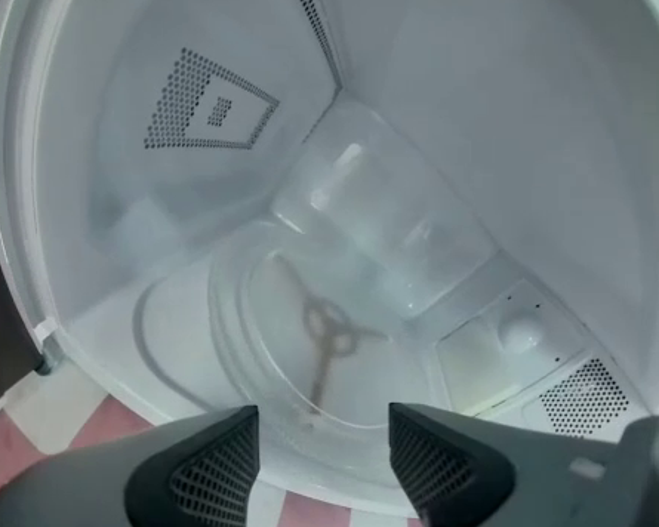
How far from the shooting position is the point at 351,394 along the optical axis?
0.16 metres

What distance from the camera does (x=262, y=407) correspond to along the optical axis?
4.37 inches

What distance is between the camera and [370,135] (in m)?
0.23

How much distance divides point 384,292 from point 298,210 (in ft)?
0.52

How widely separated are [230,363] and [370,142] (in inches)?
9.88

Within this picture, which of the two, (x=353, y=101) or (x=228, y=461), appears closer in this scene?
(x=228, y=461)

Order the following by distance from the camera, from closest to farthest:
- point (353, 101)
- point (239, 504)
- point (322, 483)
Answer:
point (239, 504)
point (322, 483)
point (353, 101)

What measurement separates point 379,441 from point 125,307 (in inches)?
7.64

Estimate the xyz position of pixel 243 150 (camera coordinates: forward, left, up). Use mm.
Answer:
(191, 76, 104)

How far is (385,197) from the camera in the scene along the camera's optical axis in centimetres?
26.5

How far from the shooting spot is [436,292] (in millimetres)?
281

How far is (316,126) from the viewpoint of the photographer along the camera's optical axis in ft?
0.79

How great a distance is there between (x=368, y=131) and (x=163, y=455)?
29.0 centimetres

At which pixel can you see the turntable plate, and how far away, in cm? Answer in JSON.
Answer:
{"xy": [347, 369], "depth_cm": 18.5}

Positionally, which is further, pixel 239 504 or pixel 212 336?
pixel 212 336

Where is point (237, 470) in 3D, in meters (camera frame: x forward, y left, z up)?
(0.059, 0.035, -0.076)

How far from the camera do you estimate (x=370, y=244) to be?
293 millimetres

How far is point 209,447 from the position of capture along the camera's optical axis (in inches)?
1.88
